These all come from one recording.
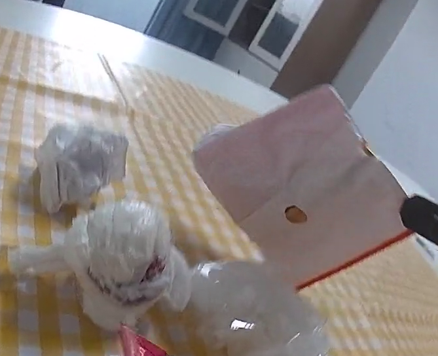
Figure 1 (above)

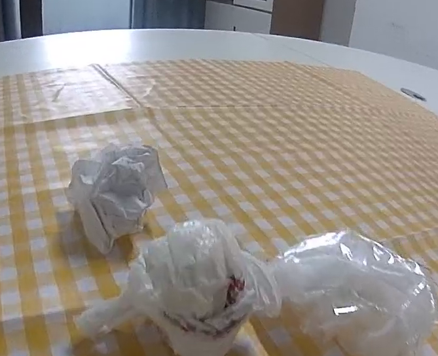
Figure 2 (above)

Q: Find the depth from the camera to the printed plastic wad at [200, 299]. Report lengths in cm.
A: Approx. 15.0 centimetres.
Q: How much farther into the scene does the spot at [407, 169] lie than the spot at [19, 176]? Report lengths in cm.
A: Approx. 13.6 centimetres.
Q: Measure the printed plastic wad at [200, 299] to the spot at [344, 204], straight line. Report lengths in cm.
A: Approx. 21.8 centimetres.
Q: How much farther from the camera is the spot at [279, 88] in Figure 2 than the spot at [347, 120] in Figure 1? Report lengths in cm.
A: 40.2 centimetres.
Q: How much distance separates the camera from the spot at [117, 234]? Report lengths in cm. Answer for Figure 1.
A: Approx. 17.2 centimetres.
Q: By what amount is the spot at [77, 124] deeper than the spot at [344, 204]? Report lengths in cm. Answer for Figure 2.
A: Approx. 7.1 centimetres.
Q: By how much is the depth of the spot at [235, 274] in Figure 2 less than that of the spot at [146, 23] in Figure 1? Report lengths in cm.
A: 345.0 centimetres.
